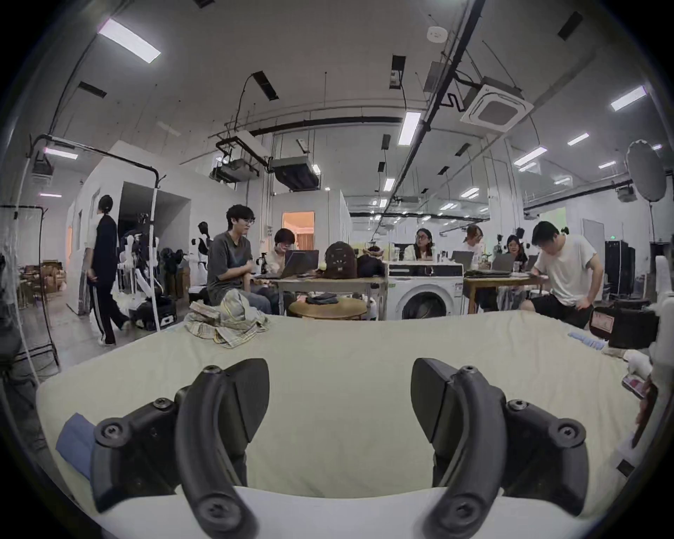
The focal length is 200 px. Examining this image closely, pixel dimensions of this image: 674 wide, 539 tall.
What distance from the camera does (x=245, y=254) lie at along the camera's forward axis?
164.7 cm

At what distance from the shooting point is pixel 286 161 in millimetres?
4735

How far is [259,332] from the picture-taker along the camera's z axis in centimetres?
76.5

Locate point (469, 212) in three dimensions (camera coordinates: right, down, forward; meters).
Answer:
(5.615, -2.465, 7.070)

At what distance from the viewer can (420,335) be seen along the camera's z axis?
2.481 feet

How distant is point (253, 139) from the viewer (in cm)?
336.8

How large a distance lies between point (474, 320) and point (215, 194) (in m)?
6.007

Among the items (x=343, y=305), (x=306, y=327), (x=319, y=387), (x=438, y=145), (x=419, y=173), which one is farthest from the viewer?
(x=419, y=173)

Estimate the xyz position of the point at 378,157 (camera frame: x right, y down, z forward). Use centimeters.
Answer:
(161.5, -437.8, 689.8)

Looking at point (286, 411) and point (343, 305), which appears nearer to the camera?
point (286, 411)

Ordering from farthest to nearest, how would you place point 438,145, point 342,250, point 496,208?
point 438,145
point 496,208
point 342,250

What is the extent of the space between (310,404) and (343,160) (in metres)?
8.191

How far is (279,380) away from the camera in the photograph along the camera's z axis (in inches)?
17.54

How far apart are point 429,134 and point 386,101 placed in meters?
3.083

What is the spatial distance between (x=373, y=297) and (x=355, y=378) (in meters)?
1.139

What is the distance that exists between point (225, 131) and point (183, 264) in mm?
3417

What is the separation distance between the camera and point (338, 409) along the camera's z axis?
1.150 ft

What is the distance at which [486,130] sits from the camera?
4.195 meters

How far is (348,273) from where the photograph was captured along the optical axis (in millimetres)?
1403

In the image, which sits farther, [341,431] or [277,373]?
[277,373]

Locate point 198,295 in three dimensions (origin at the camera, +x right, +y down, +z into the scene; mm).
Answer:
(-2449, 457, 2980)

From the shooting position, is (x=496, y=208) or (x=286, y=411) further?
(x=496, y=208)

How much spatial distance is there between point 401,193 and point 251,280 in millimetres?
8146
